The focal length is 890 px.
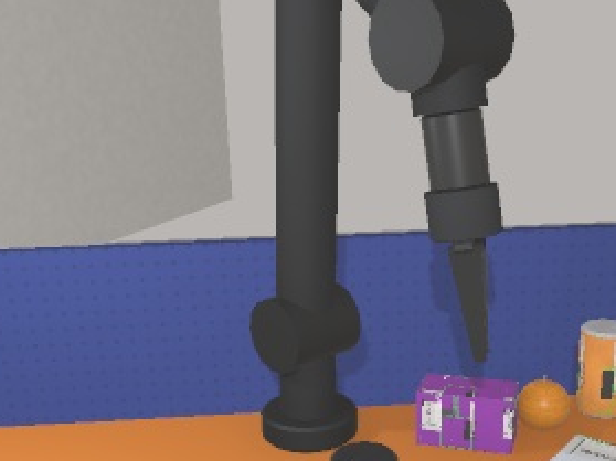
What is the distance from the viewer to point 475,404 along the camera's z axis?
1067 mm

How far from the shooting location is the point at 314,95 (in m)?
1.00

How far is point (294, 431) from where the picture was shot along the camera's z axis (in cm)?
109.0

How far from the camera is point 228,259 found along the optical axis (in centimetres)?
134.2

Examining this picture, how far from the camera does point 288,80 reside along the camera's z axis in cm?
100.3

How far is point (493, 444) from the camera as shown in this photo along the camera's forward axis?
1072mm

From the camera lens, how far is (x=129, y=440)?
115.6 centimetres

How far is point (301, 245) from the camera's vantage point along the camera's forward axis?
41.40 inches
